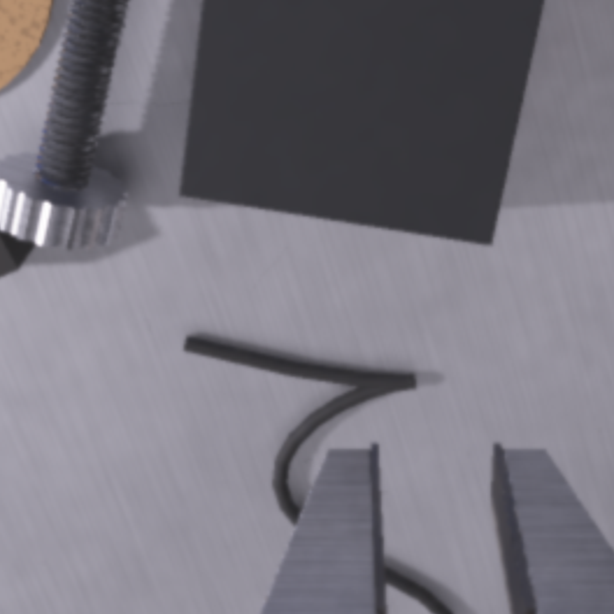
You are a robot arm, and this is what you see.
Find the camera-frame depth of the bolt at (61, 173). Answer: 45.0 cm or so.
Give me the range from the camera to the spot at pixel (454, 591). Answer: I'd estimate 55.1 cm.
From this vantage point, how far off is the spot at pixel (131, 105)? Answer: That's 47.2 cm.
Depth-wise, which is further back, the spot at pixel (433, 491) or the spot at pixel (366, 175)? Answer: The spot at pixel (433, 491), it's more distant.
